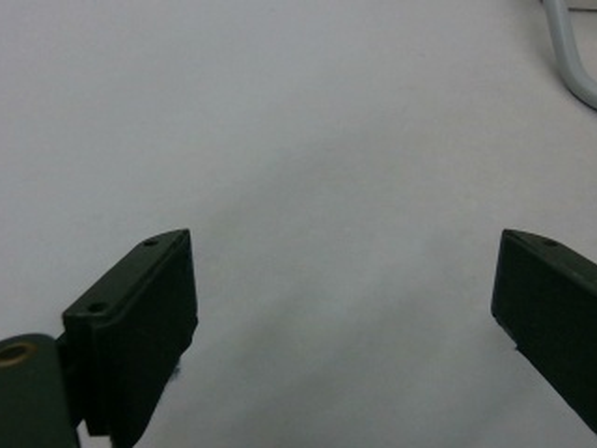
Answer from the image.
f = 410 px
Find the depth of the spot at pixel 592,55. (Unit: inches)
6.1 inches
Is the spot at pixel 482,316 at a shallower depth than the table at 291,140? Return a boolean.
true
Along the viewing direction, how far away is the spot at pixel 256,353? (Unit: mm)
118 millimeters
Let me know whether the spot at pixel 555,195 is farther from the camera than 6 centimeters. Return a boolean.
true
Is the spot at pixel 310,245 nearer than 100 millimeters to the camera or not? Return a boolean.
false
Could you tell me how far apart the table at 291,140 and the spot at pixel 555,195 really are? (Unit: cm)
9.3 centimeters
